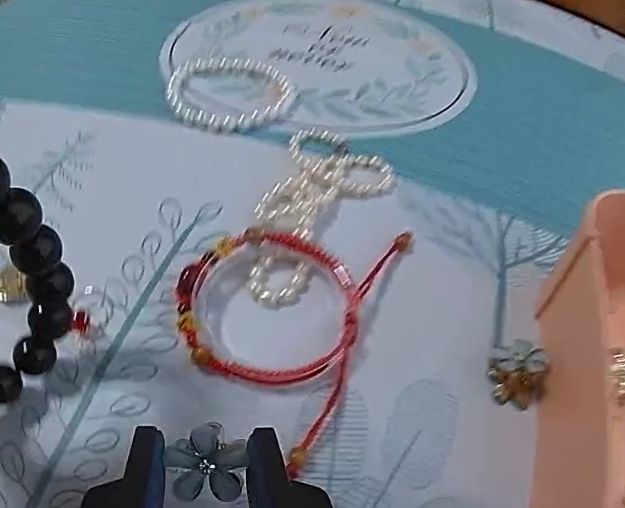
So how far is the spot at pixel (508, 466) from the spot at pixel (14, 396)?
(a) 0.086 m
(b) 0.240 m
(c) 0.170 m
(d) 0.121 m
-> (c)
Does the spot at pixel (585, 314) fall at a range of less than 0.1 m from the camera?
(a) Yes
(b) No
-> (b)
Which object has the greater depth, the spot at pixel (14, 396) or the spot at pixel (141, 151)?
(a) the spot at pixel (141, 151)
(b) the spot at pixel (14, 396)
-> (a)
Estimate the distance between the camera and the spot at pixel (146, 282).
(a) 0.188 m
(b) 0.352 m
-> (a)
